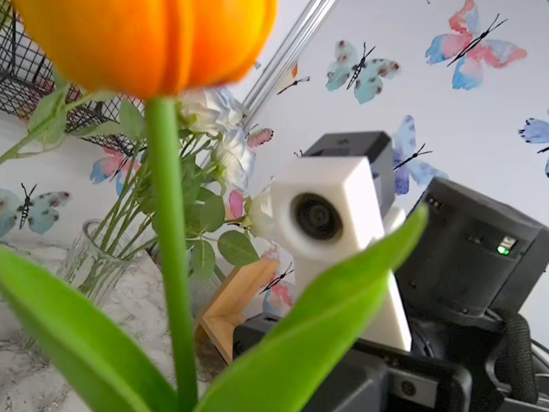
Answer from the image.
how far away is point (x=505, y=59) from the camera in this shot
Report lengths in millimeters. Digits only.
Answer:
766
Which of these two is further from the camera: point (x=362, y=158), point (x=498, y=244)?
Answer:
point (x=498, y=244)
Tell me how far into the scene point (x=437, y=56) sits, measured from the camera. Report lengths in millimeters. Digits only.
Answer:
815
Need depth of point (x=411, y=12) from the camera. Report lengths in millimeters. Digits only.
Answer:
845
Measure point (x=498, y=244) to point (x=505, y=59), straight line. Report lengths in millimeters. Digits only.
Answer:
698
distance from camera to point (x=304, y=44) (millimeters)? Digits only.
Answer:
935
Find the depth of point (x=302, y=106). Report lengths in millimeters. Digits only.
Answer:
924
